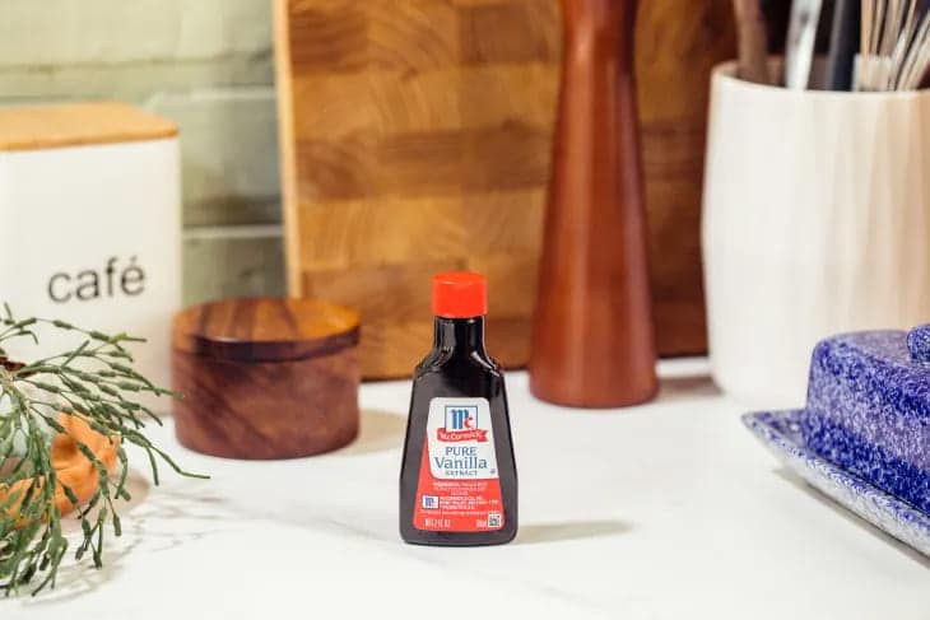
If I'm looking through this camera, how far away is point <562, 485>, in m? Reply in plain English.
The distance from the camera to point <562, 485> is 1.040 metres.
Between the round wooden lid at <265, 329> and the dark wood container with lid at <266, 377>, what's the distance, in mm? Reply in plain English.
As the crow flies, the round wooden lid at <265, 329> to the dark wood container with lid at <266, 377> is 34 millimetres.
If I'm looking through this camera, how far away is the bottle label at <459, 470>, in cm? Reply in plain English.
Relative to the camera, the bottle label at <459, 470> sits at a depth of 96.1 centimetres.
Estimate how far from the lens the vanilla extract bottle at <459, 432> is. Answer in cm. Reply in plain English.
The estimated depth of the vanilla extract bottle at <459, 432> from the camera is 96.0 centimetres.
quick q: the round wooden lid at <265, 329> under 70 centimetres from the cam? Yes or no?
No
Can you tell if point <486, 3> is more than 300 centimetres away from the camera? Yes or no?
No
